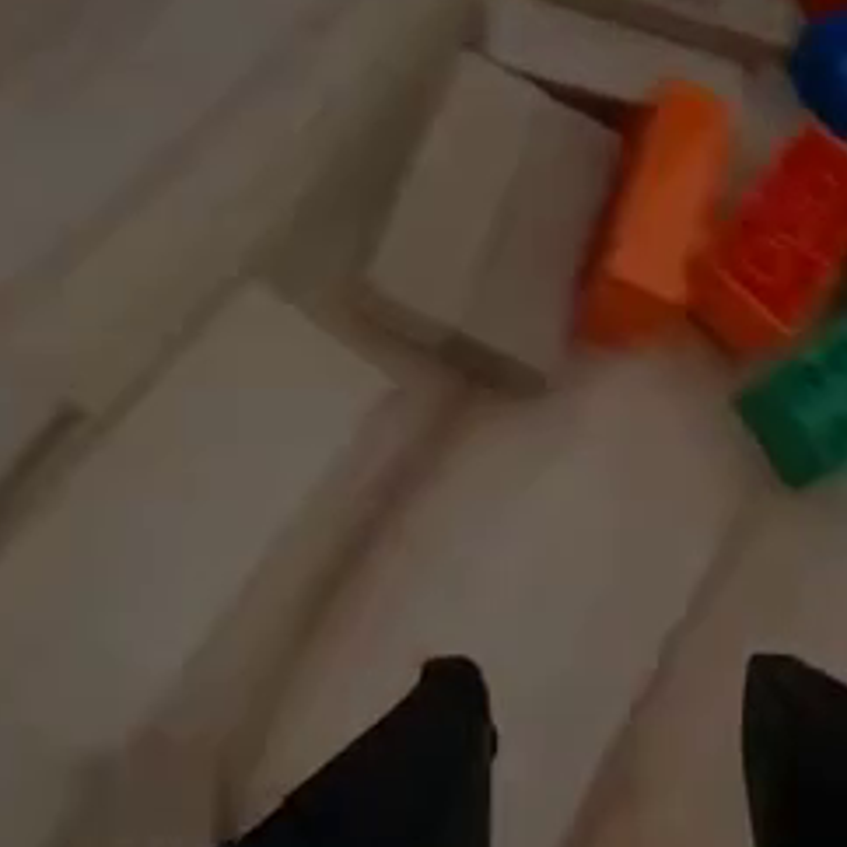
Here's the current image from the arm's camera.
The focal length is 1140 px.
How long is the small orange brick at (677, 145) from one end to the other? 6.9 cm
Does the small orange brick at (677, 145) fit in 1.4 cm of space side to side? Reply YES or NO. NO
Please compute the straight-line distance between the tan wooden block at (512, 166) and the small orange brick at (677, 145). 4.2 cm
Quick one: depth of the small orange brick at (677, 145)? 28.8 cm
